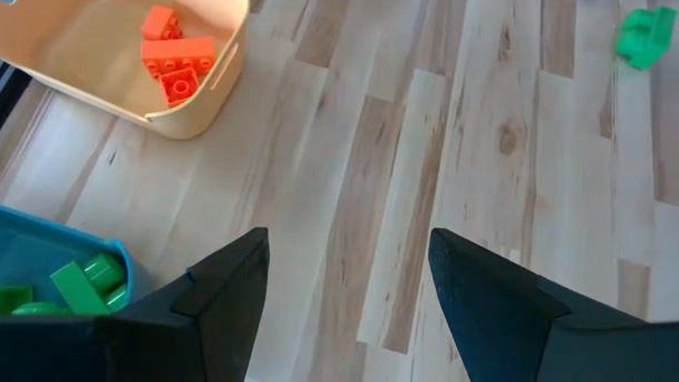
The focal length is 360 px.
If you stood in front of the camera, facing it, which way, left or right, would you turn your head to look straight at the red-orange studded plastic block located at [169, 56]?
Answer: right
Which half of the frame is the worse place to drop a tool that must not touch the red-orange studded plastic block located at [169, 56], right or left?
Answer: left
